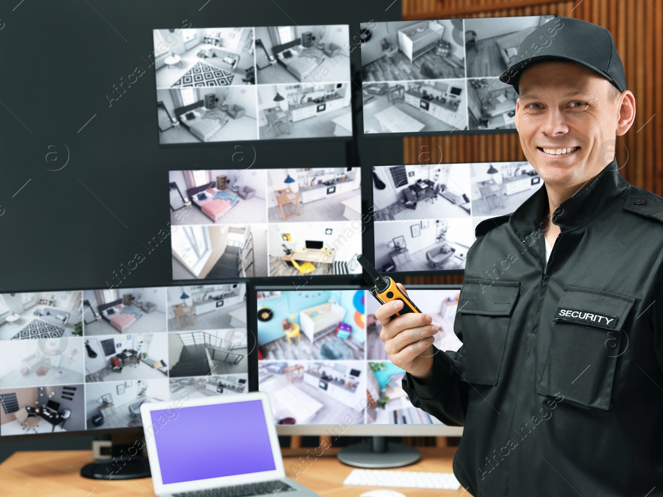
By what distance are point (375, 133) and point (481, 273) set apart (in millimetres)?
941

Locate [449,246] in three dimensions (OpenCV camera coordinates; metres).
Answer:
(0.41, -0.01, 2.03)

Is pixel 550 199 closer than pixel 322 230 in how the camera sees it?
Yes

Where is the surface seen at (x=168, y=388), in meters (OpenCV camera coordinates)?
(-0.54, 0.47, 1.93)

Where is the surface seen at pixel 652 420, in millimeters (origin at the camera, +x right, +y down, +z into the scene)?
(514, 276, 925)

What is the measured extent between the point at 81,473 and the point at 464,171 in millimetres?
1626

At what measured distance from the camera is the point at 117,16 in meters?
2.07

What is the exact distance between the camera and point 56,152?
2.08 metres

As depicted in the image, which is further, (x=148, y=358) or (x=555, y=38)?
(x=148, y=358)

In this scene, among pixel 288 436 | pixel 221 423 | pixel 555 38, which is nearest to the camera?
pixel 555 38

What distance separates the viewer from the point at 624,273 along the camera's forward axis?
37.9 inches

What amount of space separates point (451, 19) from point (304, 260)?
979 mm

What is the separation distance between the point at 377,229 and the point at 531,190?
547mm

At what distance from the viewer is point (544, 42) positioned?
1.01m

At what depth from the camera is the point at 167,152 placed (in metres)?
2.10

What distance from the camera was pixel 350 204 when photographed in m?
2.02

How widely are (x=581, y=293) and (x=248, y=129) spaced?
4.38 ft

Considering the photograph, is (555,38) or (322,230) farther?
(322,230)

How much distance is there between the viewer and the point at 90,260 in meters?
2.10

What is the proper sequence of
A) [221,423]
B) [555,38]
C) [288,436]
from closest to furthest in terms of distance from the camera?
[555,38] → [221,423] → [288,436]

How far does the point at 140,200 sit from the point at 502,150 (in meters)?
1.32

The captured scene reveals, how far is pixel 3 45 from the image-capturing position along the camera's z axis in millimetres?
2068

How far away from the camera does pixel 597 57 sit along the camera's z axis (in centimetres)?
99
